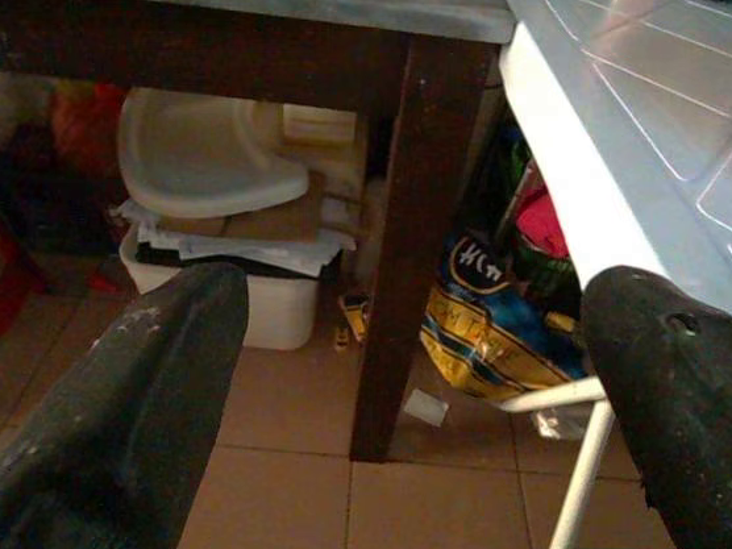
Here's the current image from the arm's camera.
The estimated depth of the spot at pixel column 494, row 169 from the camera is 39.6 inches.
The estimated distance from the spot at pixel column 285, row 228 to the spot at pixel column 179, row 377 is 29.2 inches.
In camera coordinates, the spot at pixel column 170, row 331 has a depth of 2.8 inches.
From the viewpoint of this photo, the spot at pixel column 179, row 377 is 2.8 inches away.
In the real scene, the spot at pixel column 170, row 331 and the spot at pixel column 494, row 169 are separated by 39.2 inches, point to point.
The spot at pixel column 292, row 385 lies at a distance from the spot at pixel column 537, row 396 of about 15.8 inches.
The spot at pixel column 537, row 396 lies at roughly 27.3 inches from the camera.
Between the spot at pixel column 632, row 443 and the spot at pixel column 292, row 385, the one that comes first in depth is the spot at pixel column 632, row 443.
